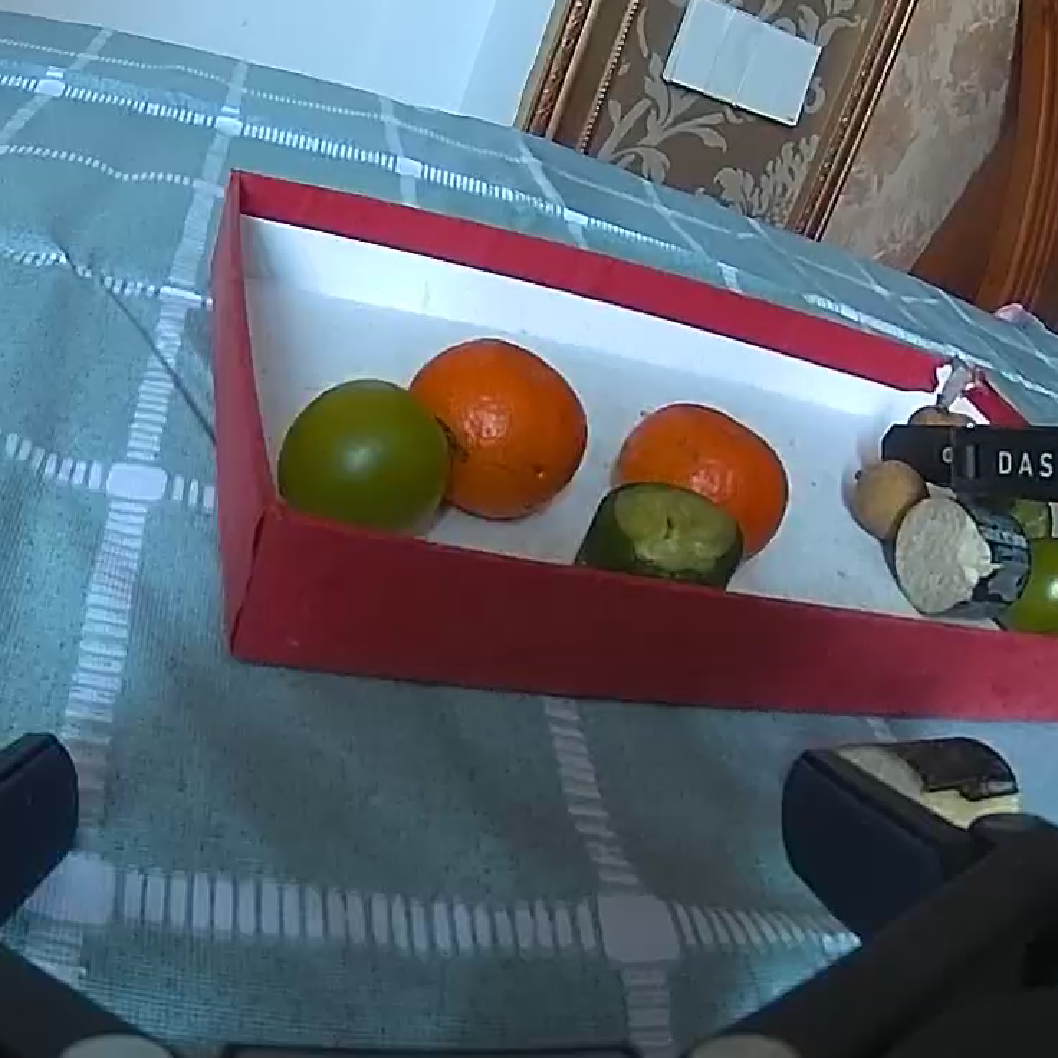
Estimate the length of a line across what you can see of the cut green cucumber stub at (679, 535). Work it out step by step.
Actual span: about 3.2 cm
Edges: (592, 520), (741, 546)
Apparent span = sqrt((741 - 592)^2 + (546 - 520)^2) = 151 px
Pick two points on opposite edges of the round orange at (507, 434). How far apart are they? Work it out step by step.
Actual span: about 4.2 cm
Edges: (477, 340), (533, 513)
Apparent span = sqrt((533 - 477)^2 + (513 - 340)^2) = 182 px
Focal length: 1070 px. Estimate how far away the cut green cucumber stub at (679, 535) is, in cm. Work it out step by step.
Depth = focal length * actual span / apparent span = 1070 * 3.2 / 151 = 22.7 cm
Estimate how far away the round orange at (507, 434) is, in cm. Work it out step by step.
Depth = focal length * actual span / apparent span = 1070 * 4.2 / 182 = 24.7 cm
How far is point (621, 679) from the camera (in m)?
0.209
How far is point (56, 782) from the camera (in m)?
0.131
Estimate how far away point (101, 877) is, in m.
0.142
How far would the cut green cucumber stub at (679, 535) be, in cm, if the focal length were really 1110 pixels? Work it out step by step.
Depth = focal length * actual span / apparent span = 1110 * 3.2 / 151 = 23.5 cm
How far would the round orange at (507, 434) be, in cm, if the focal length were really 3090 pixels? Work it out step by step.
Depth = focal length * actual span / apparent span = 3090 * 4.2 / 182 = 71.3 cm
